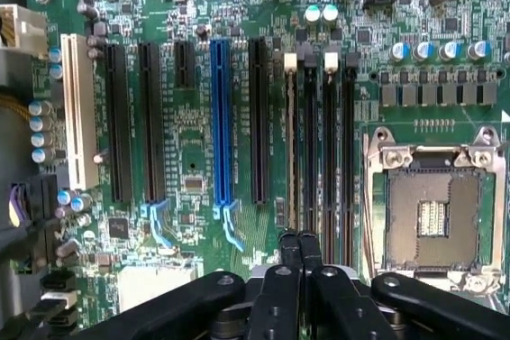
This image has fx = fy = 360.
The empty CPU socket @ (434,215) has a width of 46 mm.
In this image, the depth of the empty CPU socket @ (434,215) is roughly 196 mm.
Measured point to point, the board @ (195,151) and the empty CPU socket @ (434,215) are 139 mm apart.
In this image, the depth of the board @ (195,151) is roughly 205 mm.
